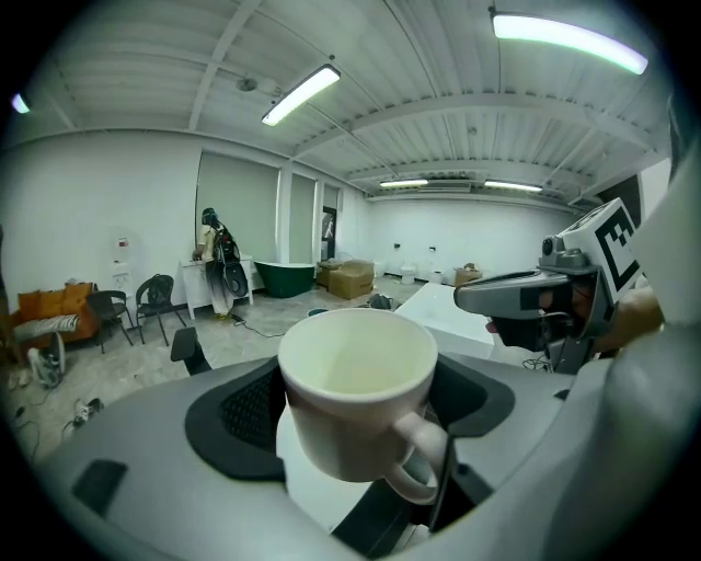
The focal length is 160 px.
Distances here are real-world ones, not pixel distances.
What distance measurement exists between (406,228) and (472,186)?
215.3cm

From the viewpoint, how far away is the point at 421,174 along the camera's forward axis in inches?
135.03

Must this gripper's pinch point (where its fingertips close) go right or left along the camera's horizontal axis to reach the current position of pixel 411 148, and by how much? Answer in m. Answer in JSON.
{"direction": "right", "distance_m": 1.014}

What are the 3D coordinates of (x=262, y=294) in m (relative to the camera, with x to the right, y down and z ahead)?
(-1.716, 0.331, 2.855)

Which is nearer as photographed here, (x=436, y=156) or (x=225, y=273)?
(x=225, y=273)

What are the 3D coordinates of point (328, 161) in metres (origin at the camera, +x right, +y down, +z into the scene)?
(-0.578, -2.575, 3.237)

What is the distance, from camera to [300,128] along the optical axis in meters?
2.022

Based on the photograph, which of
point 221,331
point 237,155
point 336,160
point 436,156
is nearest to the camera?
point 221,331

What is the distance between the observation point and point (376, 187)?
4760 mm

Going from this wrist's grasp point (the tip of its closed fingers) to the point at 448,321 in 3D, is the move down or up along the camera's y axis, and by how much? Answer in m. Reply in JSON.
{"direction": "down", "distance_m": 0.430}

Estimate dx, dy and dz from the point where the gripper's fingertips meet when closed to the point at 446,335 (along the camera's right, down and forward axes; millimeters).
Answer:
(622, 352, 897)

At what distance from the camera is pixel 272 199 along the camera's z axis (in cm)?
289.2

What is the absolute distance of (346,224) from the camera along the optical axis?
4642mm

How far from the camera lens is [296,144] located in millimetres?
2476

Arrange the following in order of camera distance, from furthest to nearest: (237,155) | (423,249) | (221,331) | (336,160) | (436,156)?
(423,249)
(336,160)
(436,156)
(237,155)
(221,331)

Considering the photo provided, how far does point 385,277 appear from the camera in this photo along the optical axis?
493.5 centimetres

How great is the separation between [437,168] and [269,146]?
313.8 cm

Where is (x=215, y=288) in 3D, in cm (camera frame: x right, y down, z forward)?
(-170.8, 15.0, 168.3)

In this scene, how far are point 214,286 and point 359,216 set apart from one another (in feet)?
14.244

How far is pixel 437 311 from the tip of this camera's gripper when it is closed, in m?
1.795

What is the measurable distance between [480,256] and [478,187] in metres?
1.785

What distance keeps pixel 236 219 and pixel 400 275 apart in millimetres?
4541

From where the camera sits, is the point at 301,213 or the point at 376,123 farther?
the point at 301,213

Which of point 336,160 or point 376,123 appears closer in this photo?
point 376,123

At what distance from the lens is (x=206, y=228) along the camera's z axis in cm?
152.4

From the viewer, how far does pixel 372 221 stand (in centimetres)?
536.0

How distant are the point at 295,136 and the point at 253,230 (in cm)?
183.3
